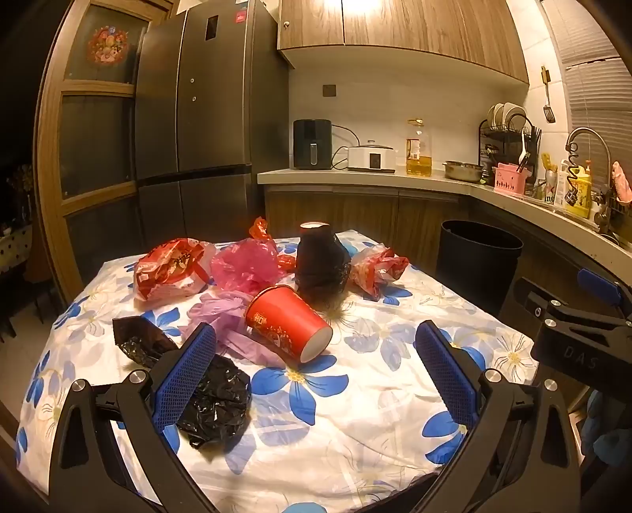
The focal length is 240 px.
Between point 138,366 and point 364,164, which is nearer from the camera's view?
point 138,366

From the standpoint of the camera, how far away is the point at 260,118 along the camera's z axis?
1.004 metres

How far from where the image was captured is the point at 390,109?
130.8 cm

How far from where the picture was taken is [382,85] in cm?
125.0

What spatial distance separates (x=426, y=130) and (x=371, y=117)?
0.376 m

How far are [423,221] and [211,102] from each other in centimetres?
108.3

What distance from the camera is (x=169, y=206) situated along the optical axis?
41.49 inches

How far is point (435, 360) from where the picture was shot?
0.283 ft

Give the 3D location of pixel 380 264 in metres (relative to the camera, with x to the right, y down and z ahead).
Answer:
(0.104, 0.010, 0.375)

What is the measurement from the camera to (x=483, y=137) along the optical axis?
1.215 meters

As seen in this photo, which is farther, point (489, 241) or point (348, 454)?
point (489, 241)

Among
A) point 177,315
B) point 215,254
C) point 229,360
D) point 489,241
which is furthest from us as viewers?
point 489,241

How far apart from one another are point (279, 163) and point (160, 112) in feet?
2.472

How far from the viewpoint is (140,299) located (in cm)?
30.1

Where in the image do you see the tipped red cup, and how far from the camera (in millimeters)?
[288,322], 251 millimeters

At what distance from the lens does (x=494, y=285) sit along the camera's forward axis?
0.428m

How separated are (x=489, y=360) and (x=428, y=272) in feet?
3.084

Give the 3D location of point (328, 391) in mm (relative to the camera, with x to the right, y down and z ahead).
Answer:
(14, 136, 223)
